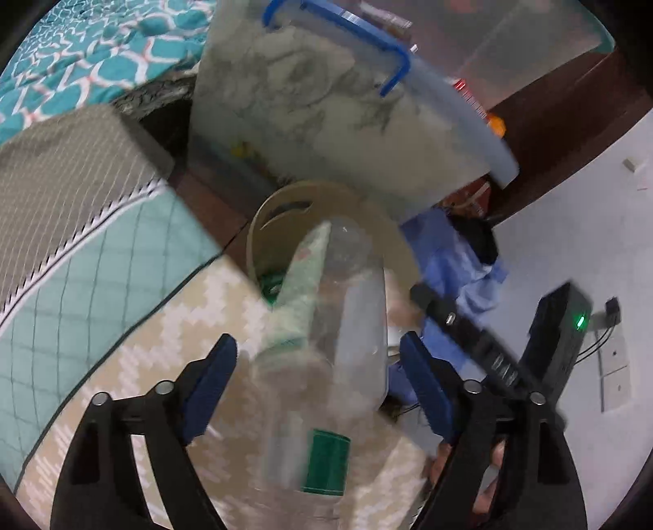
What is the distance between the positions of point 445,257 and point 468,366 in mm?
314

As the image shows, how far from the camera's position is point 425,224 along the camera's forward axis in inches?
23.85

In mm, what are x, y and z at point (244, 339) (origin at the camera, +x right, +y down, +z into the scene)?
(-49, 42, 152)

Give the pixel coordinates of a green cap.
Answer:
(327,463)

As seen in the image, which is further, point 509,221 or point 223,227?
point 509,221

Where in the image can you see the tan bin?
[392, 228]

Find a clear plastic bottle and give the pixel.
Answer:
(343, 338)

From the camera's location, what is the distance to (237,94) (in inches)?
9.88

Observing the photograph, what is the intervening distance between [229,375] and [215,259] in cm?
9.1

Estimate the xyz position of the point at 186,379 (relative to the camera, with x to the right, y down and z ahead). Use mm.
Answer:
(-48, 37, 75)

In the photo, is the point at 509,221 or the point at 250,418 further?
the point at 509,221

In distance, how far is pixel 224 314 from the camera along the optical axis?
0.502 ft

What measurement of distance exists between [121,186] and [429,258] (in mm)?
632

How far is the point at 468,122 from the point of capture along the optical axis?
0.17 meters

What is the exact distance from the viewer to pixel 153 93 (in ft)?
0.77

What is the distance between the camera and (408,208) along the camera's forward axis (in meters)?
0.31

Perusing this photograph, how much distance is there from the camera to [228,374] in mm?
99

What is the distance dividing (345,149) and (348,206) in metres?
0.07

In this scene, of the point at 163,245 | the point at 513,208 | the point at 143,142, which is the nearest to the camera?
the point at 163,245

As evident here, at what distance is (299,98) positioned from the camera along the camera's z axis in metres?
0.23
